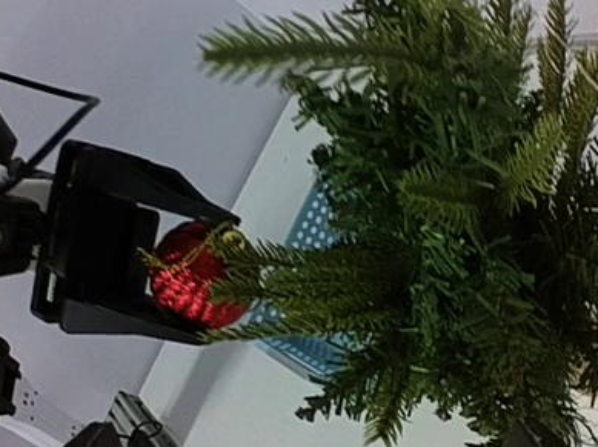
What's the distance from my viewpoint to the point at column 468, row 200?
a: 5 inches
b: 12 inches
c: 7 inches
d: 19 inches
c
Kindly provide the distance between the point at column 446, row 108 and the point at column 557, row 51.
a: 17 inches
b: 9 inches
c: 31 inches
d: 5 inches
d
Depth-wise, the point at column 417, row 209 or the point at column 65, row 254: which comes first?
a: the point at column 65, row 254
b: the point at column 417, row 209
b
